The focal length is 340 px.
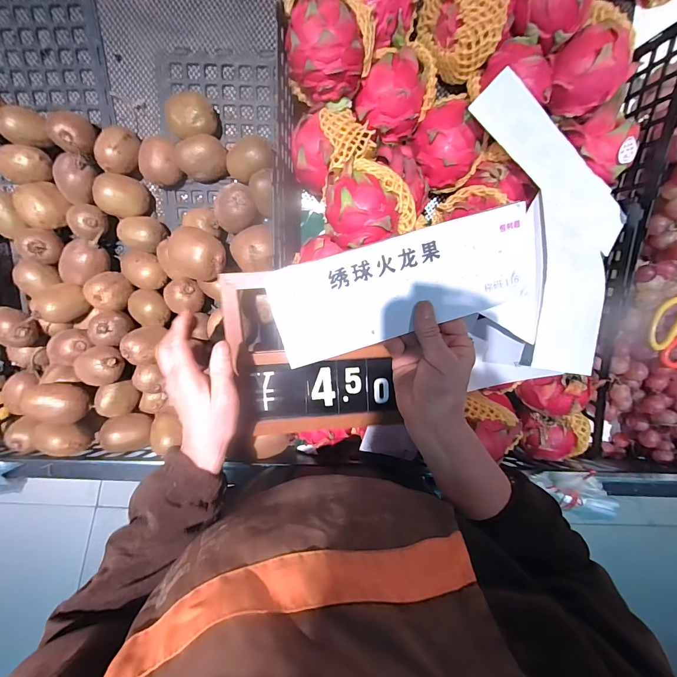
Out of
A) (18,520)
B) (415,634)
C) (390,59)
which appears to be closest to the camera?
(415,634)

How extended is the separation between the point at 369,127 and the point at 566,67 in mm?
255

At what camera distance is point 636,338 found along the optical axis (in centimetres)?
51.0

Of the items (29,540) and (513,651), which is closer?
(513,651)

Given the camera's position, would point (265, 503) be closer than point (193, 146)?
Yes

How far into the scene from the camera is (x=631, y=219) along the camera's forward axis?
42.7 centimetres

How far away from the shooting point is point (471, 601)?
0.709 feet

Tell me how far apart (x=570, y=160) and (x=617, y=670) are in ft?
1.61

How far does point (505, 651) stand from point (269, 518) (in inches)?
7.33

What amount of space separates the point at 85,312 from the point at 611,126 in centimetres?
74.9

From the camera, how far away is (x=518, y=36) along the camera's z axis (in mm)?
419

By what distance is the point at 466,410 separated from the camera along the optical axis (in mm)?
447

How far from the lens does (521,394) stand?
0.51 metres

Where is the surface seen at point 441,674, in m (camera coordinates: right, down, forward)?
(0.054, 0.178, 0.178)

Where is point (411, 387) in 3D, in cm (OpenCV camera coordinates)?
(6.8, 4.6, 31.5)

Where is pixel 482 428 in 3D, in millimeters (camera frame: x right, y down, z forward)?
(183, 115, 428)

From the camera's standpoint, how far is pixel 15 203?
470 mm

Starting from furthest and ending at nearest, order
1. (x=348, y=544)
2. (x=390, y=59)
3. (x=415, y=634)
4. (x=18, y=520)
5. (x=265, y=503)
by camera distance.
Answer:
(x=18, y=520) > (x=390, y=59) > (x=265, y=503) > (x=348, y=544) > (x=415, y=634)

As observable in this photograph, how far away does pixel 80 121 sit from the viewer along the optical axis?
0.45 metres

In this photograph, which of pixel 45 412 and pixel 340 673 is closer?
pixel 340 673

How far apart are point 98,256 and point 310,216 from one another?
319 mm

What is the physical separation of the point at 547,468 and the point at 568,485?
3.4cm

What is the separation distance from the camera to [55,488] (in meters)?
1.67
